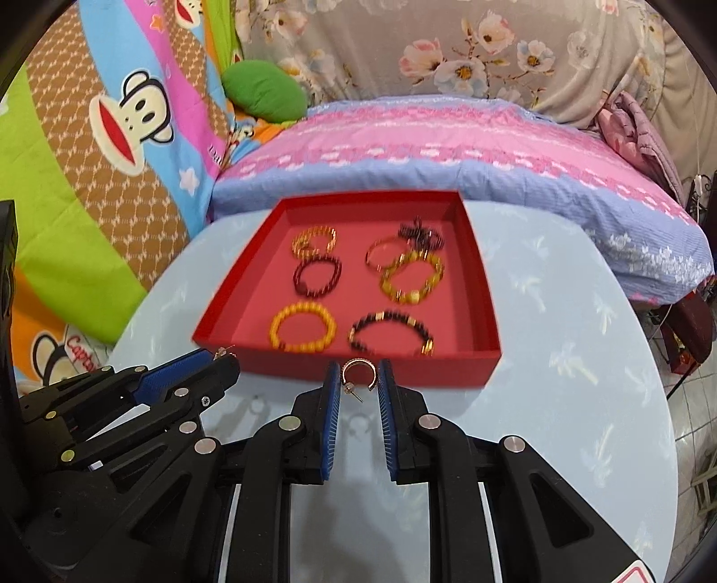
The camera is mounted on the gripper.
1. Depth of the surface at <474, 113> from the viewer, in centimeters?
73.9 cm
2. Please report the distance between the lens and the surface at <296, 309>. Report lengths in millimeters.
274 mm
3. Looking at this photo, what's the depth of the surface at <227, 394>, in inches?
8.7 in
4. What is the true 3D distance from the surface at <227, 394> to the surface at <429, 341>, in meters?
0.183 m
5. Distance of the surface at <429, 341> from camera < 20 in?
Yep
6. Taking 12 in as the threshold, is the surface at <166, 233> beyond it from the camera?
Yep
